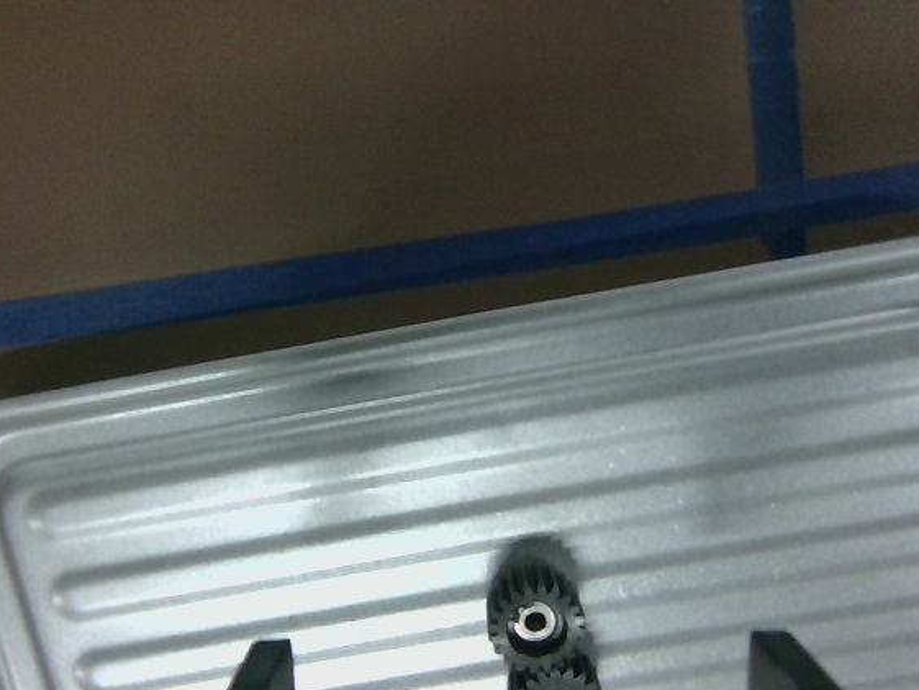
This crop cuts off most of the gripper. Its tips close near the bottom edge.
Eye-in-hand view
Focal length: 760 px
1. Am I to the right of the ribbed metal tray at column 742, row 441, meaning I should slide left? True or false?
false
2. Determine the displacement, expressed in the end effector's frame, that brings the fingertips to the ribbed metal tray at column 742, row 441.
right by 5.2 cm, up by 4.4 cm and forward by 1.6 cm
